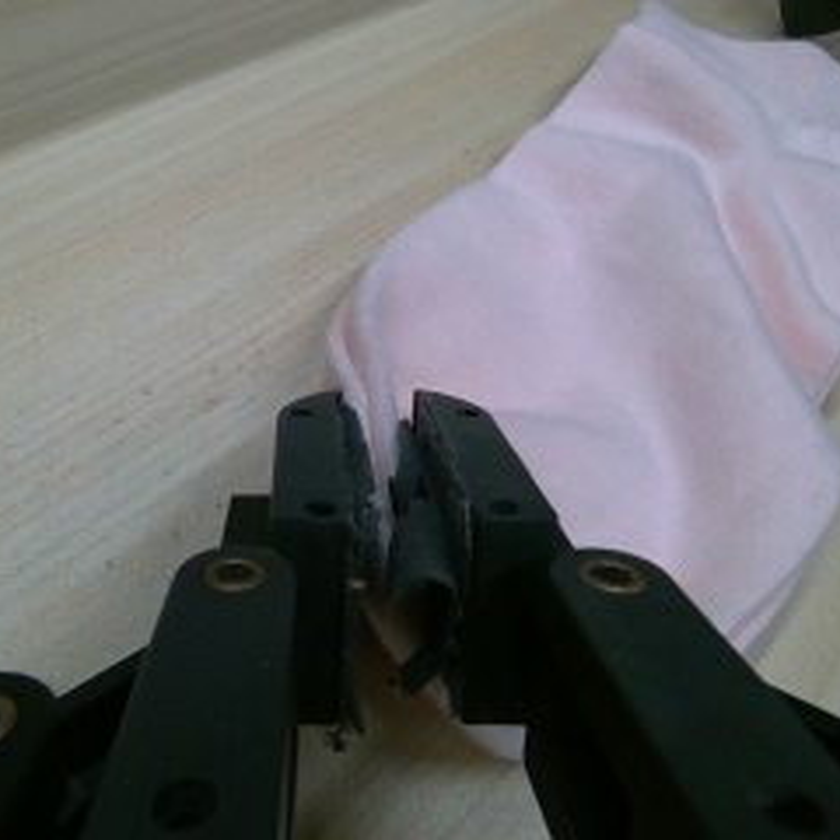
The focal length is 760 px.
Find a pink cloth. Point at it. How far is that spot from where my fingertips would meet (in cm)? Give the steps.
Where the fingertips would meet: pixel (376, 470), depth ≈ 11.4 cm
Pink cloth: pixel (701, 253), depth ≈ 13.4 cm
Ahead = object depth − fingertip depth = 13.4 − 11.4 = 2.0 cm
Right of the fingertips ≈ 5.9 cm
Down from the fingertips ≈ -3.7 cm
Straight-line distance = √(ahead² + right² + down²) = √(2.0² + 5.9² + (-3.7)²) = 7.2 cm
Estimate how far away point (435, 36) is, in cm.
18.6
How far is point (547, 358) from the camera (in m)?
0.115
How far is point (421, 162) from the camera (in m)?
0.161
